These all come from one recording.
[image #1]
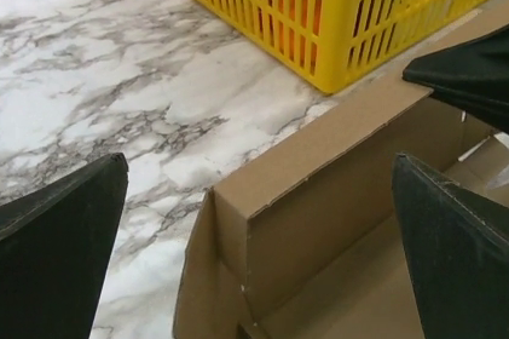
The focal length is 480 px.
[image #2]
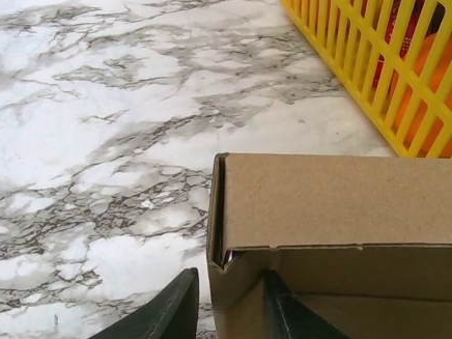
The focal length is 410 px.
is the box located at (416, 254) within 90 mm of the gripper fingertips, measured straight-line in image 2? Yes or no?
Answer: yes
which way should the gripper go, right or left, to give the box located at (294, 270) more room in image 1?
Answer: left
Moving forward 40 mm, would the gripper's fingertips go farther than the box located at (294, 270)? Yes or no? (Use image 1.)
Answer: yes
